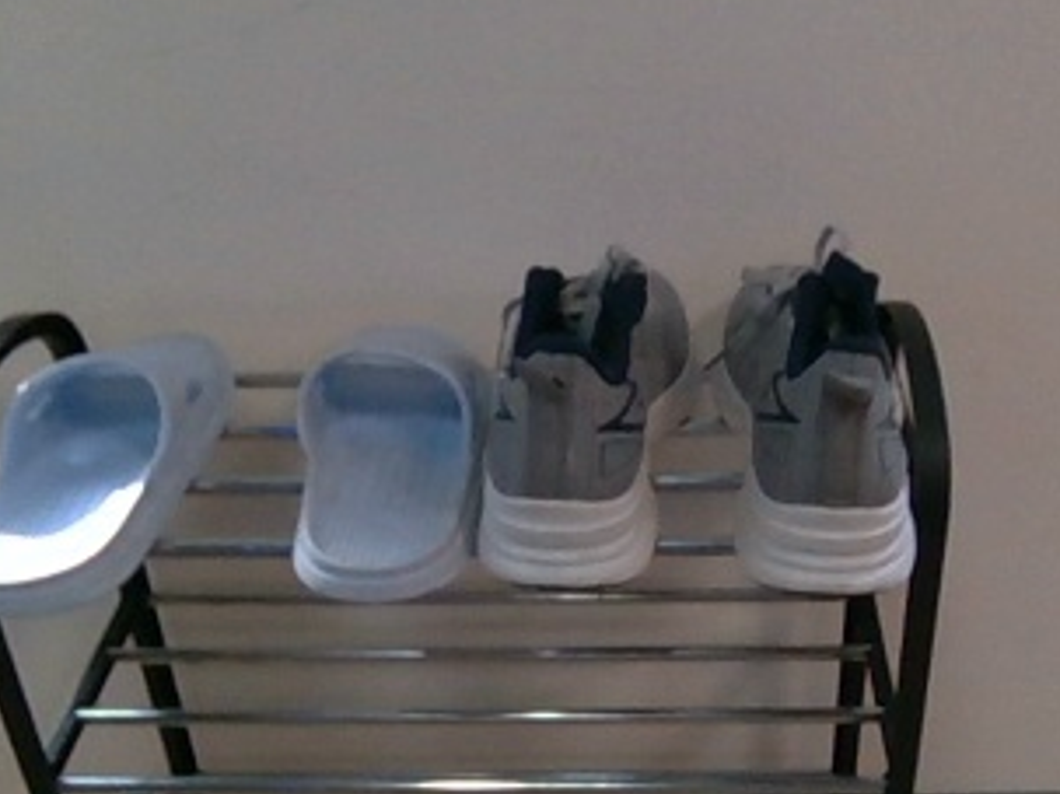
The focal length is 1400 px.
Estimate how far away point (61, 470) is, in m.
0.618
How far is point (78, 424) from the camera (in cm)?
63.4
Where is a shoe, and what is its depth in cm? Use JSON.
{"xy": [599, 386], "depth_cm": 59.4}
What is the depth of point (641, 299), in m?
0.626
